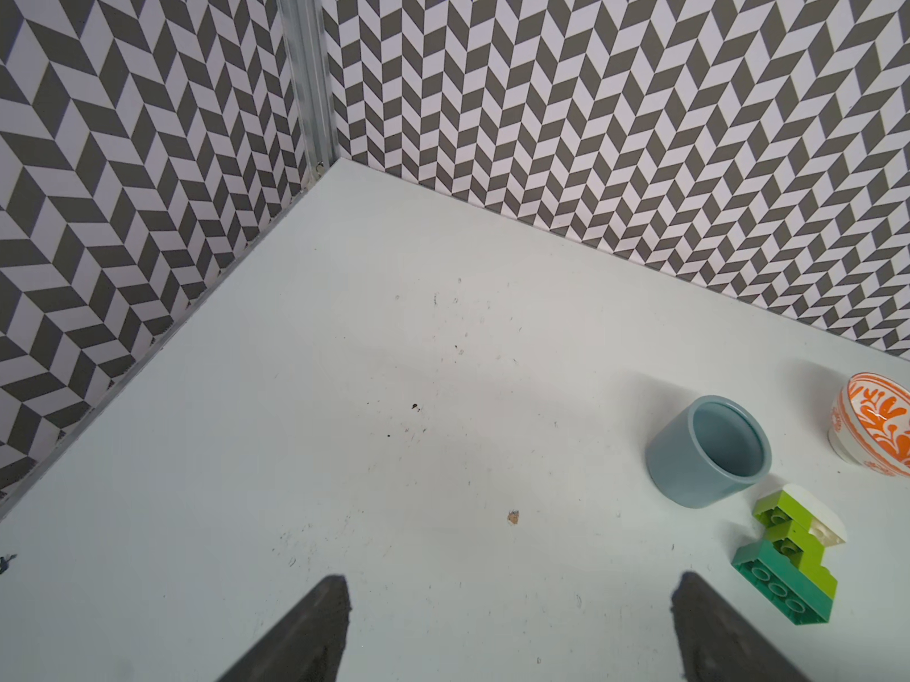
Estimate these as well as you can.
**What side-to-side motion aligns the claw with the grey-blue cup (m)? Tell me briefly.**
About 0.172 meters to the right.

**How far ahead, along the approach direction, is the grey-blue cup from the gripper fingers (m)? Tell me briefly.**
Approx. 0.173 meters.

